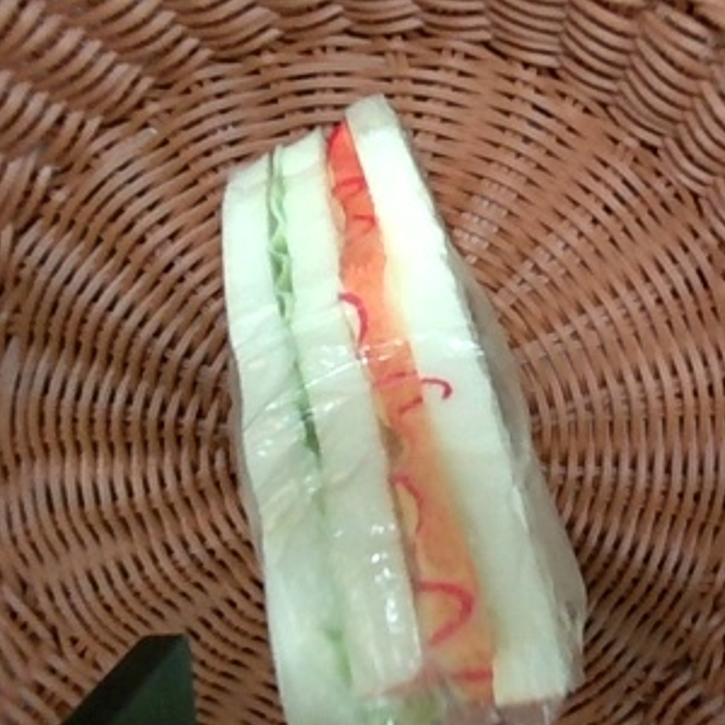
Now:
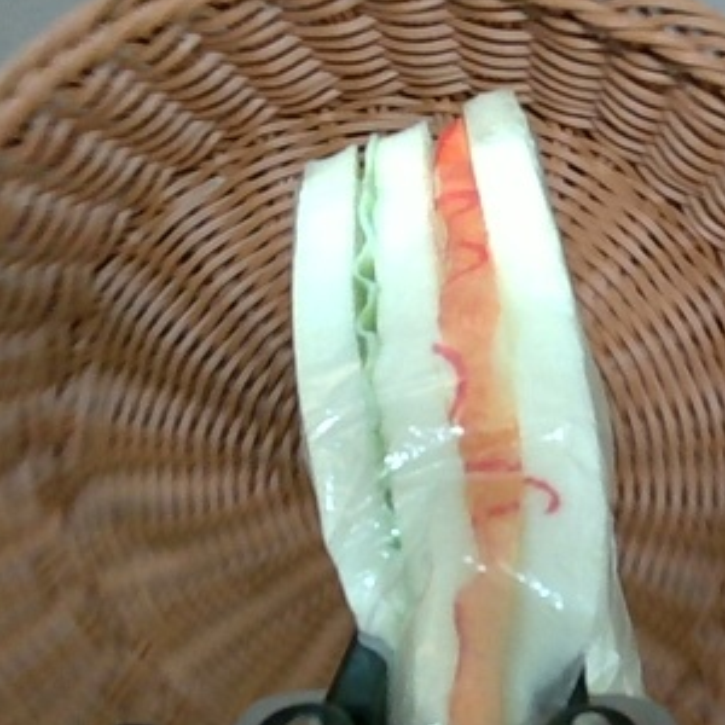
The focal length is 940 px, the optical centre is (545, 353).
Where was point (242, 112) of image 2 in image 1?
[174, 53]
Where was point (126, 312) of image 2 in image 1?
[53, 279]
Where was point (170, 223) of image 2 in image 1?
[98, 179]
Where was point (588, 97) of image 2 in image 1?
[551, 28]
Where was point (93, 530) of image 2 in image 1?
[24, 518]
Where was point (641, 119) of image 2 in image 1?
[610, 50]
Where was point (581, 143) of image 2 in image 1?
[546, 83]
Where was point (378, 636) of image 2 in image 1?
moved
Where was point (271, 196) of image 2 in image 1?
[208, 146]
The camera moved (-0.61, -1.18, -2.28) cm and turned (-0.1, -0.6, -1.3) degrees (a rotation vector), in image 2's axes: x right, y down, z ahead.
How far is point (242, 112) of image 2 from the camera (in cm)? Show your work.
In image 1: (174, 53)
Lens distortion: small
Corrected for the turn = (174, 53) rotated by (0.1, 0.6, 1.3) degrees = (192, 44)
Disparity in y = 44 - 112 = -68 px
Pixels from centre = 44 - 353 = -309 px
Depth = (focal length * move down - pixels from centre * move ahead) / disparity = (940 * (-1.18) - (-309) * (-2.28)) / (-68) = (-1109.2 - 704.52) / (-68) = -1813.72 / (-68) = 26.7 cm
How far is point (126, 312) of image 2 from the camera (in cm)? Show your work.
In image 1: (53, 279)
Lens distortion: small
Corrected for the turn = (53, 279) rotated by (0.1, 0.6, 1.3) degrees = (67, 267)
Disparity in x = 67 - 126 = -59 px
Pixels from centre = 67 - 545 = -478 px
Depth = (focal length * move right - pixels from centre * move ahead) / disparity = (940 * (-0.61) - (-478) * (-2.28)) / (-59) = (-573.4 - 1089.84) / (-59) = -1663.24 / (-59) = 28.2 cm
